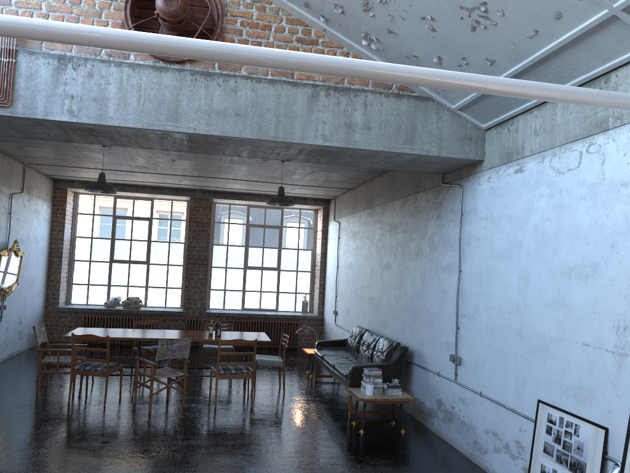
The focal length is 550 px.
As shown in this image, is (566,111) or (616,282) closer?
(616,282)

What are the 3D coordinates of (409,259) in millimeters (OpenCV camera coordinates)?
(1467, 358, 8476)

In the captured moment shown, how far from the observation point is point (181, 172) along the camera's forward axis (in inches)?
440

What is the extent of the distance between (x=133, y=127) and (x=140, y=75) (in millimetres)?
544

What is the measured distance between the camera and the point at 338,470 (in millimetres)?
5660

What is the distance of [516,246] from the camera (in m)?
5.55

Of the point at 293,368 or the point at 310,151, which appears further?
the point at 293,368

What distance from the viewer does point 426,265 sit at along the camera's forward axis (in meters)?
7.82

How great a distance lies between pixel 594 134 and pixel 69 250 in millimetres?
12643

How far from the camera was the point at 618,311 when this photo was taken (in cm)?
413

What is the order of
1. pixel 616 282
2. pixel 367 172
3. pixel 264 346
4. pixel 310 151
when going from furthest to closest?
pixel 264 346, pixel 367 172, pixel 310 151, pixel 616 282

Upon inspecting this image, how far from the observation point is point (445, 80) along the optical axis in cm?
280

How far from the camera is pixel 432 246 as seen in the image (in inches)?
301

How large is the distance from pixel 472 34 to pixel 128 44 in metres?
3.36

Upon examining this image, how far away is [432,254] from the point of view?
7606 mm

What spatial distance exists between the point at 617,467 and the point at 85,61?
5.89 meters

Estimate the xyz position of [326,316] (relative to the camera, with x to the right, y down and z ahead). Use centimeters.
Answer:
(31, 203, 1393)

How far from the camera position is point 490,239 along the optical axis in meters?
6.08

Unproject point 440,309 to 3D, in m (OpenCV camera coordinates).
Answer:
(1.67, 0.97, 7.24)

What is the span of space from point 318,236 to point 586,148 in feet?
34.5

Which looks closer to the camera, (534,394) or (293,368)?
(534,394)

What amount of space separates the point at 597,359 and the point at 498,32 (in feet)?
9.22

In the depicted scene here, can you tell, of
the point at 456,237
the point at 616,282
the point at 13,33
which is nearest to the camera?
the point at 13,33
